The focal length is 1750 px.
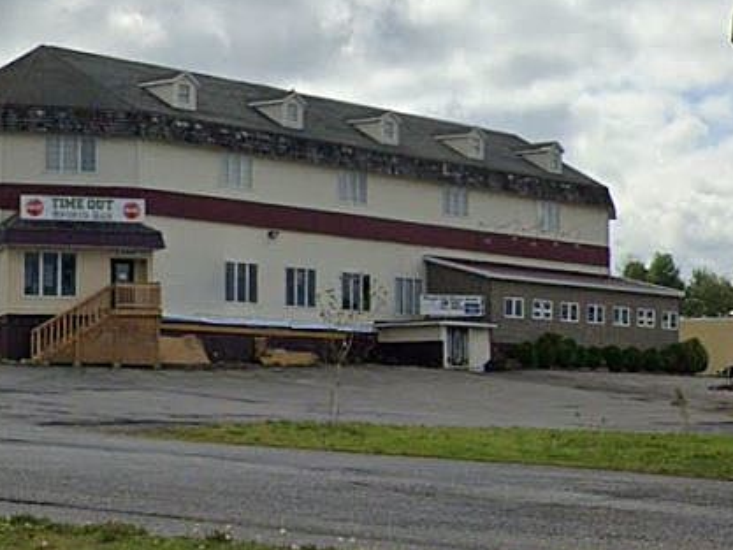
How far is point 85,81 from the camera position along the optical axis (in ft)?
193

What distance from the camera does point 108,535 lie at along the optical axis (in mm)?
14773

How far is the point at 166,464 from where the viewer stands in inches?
846

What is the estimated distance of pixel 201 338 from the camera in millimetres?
56152

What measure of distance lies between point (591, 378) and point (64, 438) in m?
35.6

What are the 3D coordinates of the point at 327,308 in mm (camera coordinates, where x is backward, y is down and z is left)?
(-61359, 1164, 1325)

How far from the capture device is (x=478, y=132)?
71988 mm

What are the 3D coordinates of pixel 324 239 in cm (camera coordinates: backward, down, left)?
(-6310, -126, 149)

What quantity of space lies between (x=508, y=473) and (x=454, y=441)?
458cm

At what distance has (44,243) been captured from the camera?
5470 cm

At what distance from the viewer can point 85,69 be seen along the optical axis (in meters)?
60.5

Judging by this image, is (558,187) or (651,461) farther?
(558,187)

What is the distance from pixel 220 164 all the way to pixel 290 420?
96.0 ft

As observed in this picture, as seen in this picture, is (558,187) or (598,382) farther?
(558,187)

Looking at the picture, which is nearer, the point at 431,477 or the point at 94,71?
the point at 431,477

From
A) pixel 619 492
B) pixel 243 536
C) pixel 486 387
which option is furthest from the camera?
pixel 486 387

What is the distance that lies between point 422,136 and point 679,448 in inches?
1843

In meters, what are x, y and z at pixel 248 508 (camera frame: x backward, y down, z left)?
(-17.25, 2.28, 1.14)

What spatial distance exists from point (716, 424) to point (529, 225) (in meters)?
37.0

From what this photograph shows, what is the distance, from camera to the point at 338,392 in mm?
44993

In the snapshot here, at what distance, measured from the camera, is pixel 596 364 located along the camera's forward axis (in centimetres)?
6655

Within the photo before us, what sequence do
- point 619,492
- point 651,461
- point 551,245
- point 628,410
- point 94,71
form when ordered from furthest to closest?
point 551,245 → point 94,71 → point 628,410 → point 651,461 → point 619,492

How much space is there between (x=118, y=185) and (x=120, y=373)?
10305 millimetres
